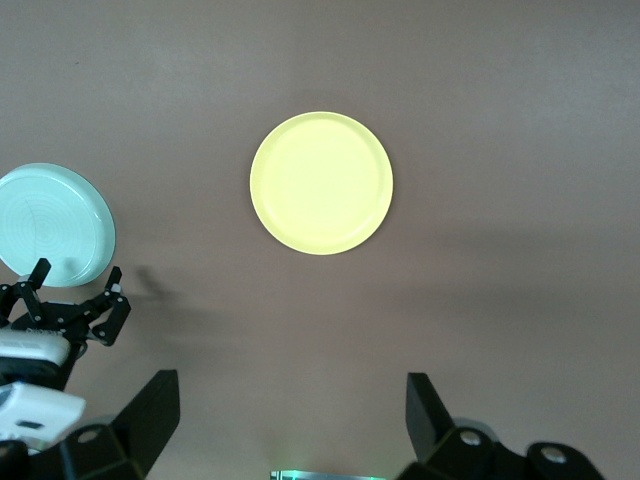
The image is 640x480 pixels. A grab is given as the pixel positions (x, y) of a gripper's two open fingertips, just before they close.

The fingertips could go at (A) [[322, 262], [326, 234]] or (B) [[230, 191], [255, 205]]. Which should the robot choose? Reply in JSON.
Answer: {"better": "A", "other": "finger_hits_object"}

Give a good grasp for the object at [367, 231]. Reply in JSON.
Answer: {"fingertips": [[252, 146], [278, 161]]}

